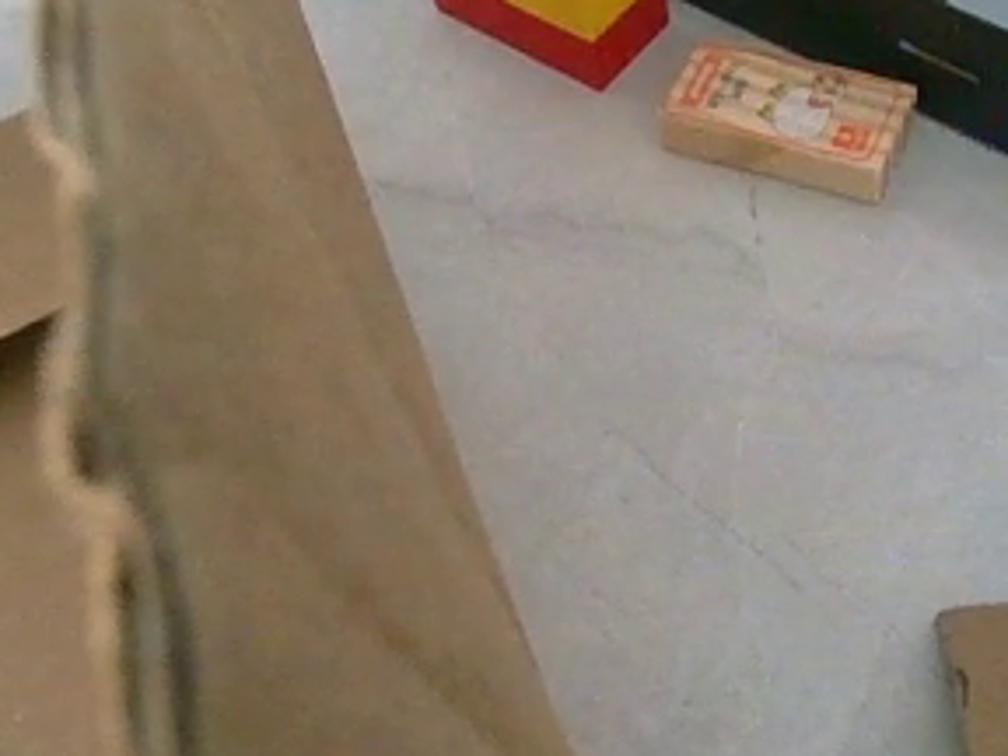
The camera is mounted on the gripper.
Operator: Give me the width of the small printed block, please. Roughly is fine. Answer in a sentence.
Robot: The breadth of the small printed block is about 3 cm.
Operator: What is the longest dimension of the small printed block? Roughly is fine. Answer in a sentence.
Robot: At full length, the small printed block measures close to 6 cm.
